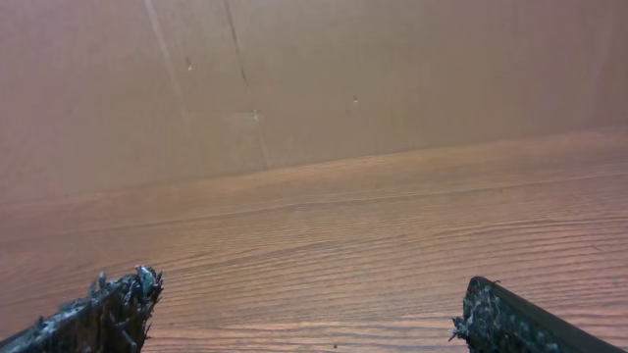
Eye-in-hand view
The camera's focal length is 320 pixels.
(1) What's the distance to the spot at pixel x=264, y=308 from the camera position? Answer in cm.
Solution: 33 cm.
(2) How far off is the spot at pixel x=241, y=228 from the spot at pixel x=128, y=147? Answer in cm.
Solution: 37 cm.
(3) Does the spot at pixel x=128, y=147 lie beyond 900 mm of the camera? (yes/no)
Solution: No.
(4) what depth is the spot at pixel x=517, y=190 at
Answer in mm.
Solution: 428 mm.
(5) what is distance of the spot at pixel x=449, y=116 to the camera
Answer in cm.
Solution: 58 cm.
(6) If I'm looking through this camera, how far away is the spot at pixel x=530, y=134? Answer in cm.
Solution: 58 cm.
